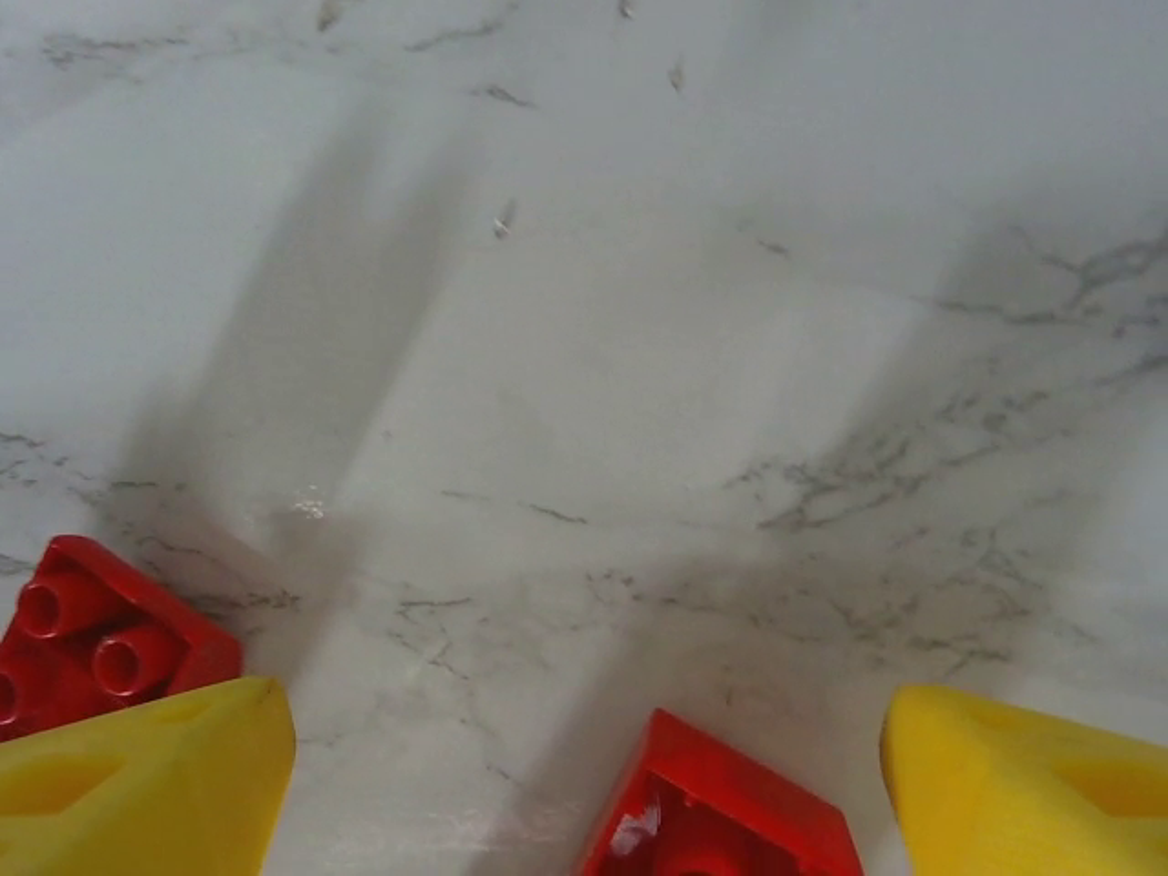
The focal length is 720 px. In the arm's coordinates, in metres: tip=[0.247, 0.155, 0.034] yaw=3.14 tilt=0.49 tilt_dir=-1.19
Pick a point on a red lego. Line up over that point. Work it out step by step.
Red lego: at (99, 639)
Going straight down, the gripper lands at: (617, 669)
Error right in the picture ≈ -0.080 m
Error up in the picture ≈ 0.006 m
Picture right, in the arm's axes = (cos(yaw), sin(yaw)) = (cos(3.14), sin(3.14)) = (-1.000, 0.002)
Picture up, in the arm's axes = (-sin(yaw), cos(yaw)) = (-0.002, -1.000)
Move = error right · picture right + error up · picture up = -0.080 · (-1.000, 0.002) + 0.006 · (-0.002, -1.000) = (0.080, -0.006) m
Target = tip + move = (0.247, 0.155) + (0.080, -0.006) = (0.327, 0.149) m
Distance to move = √(0.080² + (-0.006)²) = 0.080 m
Already lined up (within 0.02 m)? 0.080 ≥ 0.02, so no
